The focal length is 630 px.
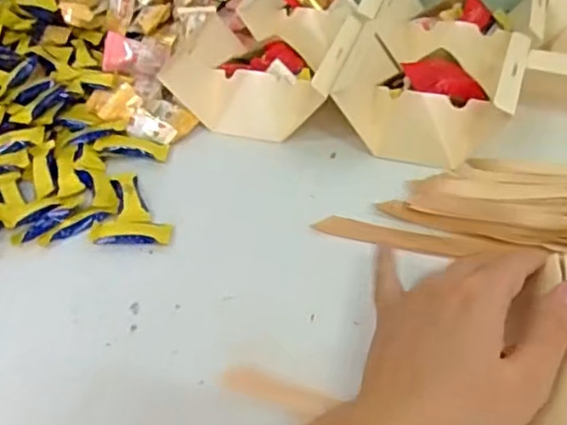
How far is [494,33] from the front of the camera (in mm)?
628

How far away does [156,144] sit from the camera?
1.919ft

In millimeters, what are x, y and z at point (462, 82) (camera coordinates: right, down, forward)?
(159, -117, 563)

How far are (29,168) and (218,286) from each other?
229mm

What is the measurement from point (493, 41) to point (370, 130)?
0.17 meters

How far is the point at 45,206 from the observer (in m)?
0.54

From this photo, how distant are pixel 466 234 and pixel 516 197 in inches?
2.54

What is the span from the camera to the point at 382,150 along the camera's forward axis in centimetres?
56.4

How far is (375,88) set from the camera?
1.907 ft

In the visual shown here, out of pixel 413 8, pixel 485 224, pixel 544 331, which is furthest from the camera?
pixel 413 8

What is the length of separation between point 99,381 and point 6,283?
125 mm

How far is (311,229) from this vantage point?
0.51m

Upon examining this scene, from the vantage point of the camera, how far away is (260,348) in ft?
1.43

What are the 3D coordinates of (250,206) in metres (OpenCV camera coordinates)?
(-0.028, -0.005, 0.530)

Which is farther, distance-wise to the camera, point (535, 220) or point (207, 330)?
point (535, 220)

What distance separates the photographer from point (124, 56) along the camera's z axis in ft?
2.18

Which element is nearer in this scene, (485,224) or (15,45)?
(485,224)

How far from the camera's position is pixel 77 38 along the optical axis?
0.70 meters

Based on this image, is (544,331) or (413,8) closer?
(544,331)

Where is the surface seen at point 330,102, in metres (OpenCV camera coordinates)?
(0.040, -0.095, 0.543)

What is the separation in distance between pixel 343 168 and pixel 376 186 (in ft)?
0.13

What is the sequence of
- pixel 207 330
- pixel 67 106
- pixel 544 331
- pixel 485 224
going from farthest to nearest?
pixel 67 106 > pixel 485 224 > pixel 207 330 > pixel 544 331

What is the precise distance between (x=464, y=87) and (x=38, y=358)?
41.3cm
